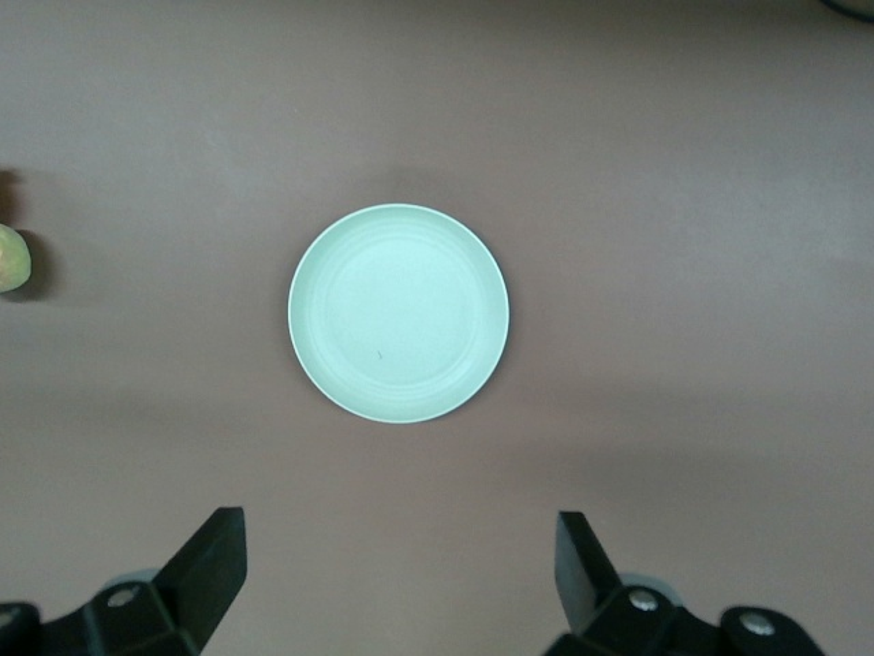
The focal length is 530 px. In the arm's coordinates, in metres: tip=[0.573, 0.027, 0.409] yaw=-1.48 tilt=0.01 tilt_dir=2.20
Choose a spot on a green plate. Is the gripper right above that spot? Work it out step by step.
Green plate: at (399, 306)
Where the gripper would land: (429, 340)
Offset right in the picture ~ -0.032 m
Offset up in the picture ~ 0.036 m
Picture right, in the arm's axes = (cos(yaw), sin(yaw)) = (cos(-1.48), sin(-1.48)) = (0.091, -0.996)
Picture up, in the arm's axes = (-sin(yaw), cos(yaw)) = (0.996, 0.091)
Move = offset right * picture right + offset up * picture up = -0.032 * (0.091, -0.996) + 0.036 * (0.996, 0.091) = (0.033, 0.035) m
Target = tip + move = (0.573, 0.027) + (0.033, 0.035) = (0.606, 0.062) m
Distance to move = sqrt(0.033**2 + 0.035**2) = 0.048 m
Lined up (within 0.02 m)? 0.048 >= 0.02, so no
